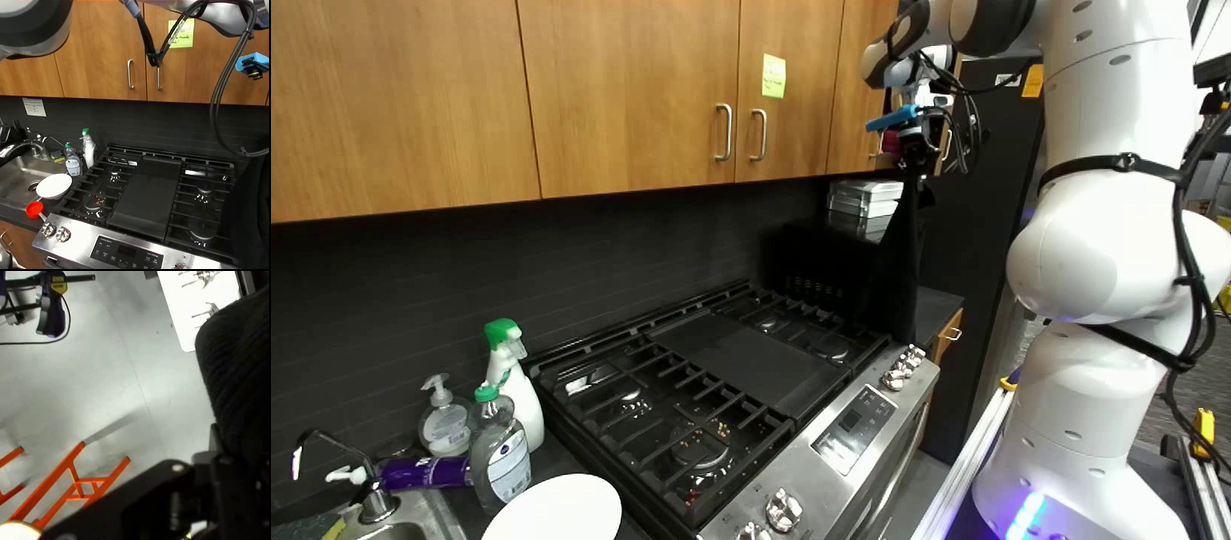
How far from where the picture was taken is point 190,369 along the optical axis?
5.309ft

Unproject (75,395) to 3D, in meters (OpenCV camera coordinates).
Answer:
(-0.318, -0.055, 1.908)

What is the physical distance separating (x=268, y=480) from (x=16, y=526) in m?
1.436

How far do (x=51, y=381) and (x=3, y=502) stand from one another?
87.6 centimetres

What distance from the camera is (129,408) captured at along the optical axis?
1.815 metres

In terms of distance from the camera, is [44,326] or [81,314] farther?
[81,314]

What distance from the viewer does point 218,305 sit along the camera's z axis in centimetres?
54.7

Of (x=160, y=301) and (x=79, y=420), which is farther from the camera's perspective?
(x=79, y=420)

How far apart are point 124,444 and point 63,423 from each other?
1.238 feet

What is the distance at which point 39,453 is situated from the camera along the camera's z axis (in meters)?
2.157

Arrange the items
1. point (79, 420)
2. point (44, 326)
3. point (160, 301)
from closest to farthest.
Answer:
point (44, 326)
point (160, 301)
point (79, 420)

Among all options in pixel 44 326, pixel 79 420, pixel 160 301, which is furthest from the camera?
pixel 79 420

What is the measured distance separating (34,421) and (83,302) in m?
0.787

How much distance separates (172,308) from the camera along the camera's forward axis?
0.597m

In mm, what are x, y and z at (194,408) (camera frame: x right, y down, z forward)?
(303, 14, 1685)

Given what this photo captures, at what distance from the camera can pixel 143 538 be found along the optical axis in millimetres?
104

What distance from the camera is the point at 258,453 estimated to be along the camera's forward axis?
0.428 ft

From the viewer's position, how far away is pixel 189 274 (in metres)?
0.520

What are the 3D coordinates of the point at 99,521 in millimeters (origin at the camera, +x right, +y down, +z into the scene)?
(-9, 32, 93)

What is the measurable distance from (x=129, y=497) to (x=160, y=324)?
61.09 inches

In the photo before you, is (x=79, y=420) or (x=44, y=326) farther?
(x=79, y=420)

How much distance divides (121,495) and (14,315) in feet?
6.031

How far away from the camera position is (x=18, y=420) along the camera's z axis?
83.39 inches
